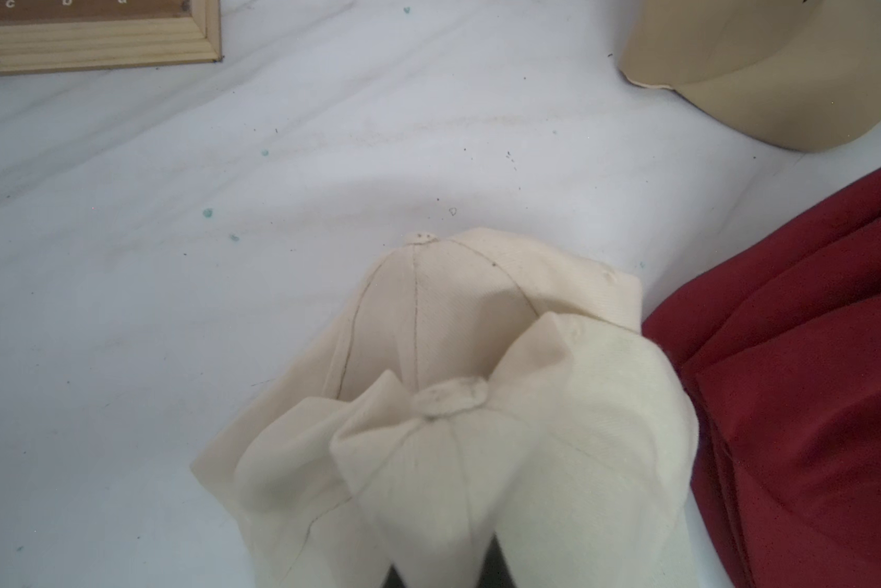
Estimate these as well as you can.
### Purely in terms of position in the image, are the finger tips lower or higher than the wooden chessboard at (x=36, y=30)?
lower

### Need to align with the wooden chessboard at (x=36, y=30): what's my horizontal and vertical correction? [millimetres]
206 millimeters left / 119 millimeters up

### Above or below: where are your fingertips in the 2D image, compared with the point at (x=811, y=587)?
above

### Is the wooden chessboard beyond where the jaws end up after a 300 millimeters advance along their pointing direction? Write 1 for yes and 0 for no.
0

